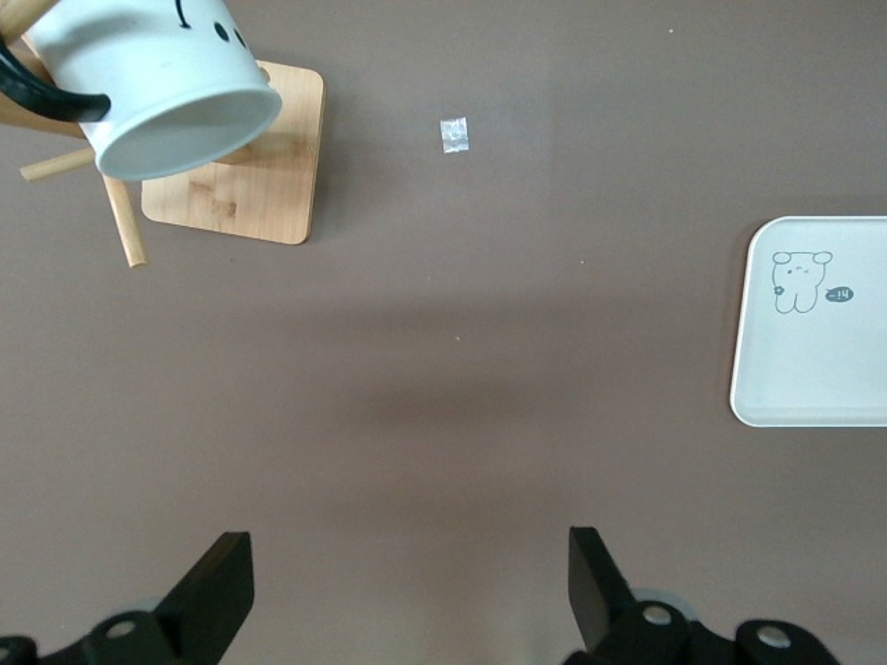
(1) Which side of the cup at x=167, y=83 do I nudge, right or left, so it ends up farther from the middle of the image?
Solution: right
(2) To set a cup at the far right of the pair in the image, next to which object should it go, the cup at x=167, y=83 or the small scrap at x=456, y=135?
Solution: the small scrap
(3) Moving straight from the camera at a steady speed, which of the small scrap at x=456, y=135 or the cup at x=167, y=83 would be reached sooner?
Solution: the cup
